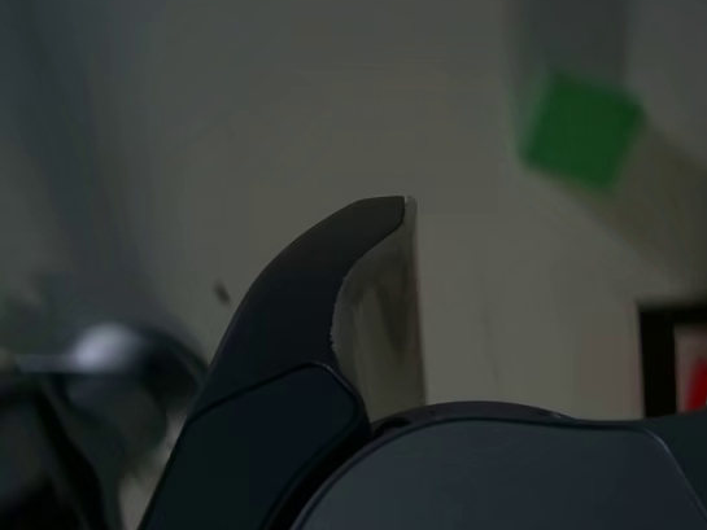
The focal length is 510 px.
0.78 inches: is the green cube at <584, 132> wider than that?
Yes

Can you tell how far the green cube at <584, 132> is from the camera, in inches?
About 9.5 inches

